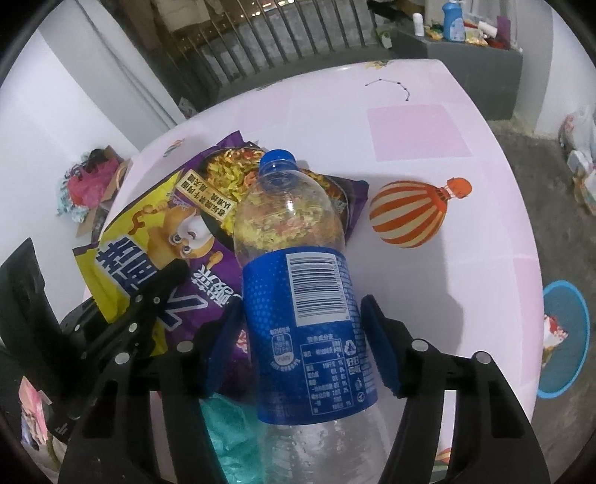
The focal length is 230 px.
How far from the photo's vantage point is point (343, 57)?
1.467 m

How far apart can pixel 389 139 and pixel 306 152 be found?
0.075m

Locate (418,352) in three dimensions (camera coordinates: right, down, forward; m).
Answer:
(0.040, 0.040, 0.069)

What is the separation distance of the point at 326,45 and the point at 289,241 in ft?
7.792

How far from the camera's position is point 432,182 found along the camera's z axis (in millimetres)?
145

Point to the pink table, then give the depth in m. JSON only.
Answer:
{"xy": [466, 231], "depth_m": 0.122}

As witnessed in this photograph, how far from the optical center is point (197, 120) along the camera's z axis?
336 millimetres

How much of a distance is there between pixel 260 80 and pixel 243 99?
1.919m

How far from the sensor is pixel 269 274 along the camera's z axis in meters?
0.100

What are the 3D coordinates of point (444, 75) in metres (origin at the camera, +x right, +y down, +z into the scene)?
(0.175, -0.214, 0.198)

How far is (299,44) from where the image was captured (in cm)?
157.7

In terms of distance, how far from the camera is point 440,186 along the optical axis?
141 mm

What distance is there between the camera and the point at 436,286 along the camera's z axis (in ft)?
0.379

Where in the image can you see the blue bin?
(566,335)

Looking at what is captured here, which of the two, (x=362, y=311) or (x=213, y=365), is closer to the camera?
(x=213, y=365)

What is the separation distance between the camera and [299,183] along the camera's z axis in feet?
0.407

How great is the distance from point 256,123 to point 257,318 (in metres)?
0.240

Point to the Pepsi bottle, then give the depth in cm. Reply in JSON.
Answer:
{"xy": [298, 298], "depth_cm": 9.3}

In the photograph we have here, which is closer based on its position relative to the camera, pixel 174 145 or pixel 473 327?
pixel 473 327
